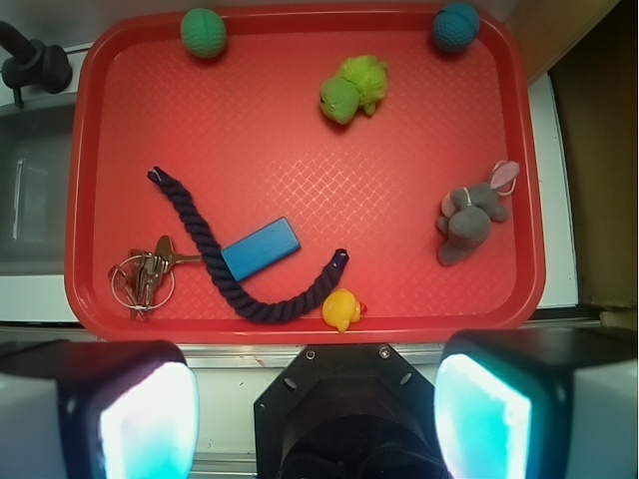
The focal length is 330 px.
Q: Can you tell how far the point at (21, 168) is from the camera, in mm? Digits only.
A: 311
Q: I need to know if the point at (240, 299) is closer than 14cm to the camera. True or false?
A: False.
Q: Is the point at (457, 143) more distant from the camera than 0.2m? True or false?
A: True.
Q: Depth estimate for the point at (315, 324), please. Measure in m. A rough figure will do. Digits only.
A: 0.28
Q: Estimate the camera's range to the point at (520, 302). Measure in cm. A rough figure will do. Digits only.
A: 27
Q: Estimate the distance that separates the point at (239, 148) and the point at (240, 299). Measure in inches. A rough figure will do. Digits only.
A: 5
